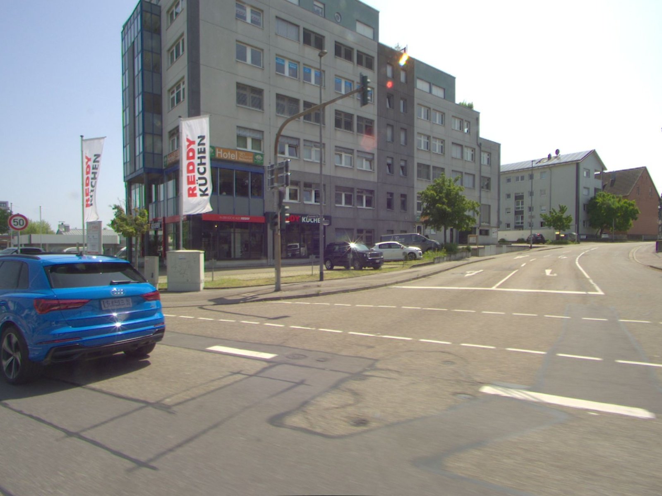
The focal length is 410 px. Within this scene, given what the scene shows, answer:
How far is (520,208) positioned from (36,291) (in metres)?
80.7

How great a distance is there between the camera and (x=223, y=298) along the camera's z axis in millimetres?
14380

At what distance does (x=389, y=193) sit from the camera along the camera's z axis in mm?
40264

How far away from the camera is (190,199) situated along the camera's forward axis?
1786cm

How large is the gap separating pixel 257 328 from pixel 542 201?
245 feet

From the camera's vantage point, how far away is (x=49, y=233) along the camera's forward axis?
176ft

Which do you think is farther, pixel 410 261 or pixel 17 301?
pixel 410 261

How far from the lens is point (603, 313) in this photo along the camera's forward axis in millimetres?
10131

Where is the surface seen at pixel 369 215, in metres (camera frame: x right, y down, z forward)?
(3.63, -2.94, 38.36)

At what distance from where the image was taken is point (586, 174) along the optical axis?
6965 centimetres

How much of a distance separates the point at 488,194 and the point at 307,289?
4244 cm

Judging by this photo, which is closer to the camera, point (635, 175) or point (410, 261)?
point (410, 261)

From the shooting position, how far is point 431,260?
2936 cm

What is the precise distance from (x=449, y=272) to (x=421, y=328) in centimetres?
1746

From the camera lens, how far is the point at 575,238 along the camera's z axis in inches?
2346

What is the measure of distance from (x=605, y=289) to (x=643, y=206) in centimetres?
8287

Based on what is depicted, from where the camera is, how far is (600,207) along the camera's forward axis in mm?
67112

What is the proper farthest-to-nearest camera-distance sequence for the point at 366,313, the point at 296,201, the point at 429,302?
1. the point at 296,201
2. the point at 429,302
3. the point at 366,313

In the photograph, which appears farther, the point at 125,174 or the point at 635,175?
the point at 635,175

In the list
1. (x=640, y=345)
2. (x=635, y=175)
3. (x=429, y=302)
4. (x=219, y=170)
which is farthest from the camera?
(x=635, y=175)

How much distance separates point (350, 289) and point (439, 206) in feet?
67.5

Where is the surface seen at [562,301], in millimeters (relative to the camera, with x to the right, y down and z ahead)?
(6963, 1561, 12298)

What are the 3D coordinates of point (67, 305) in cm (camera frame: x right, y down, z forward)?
(-302, 63, 460)
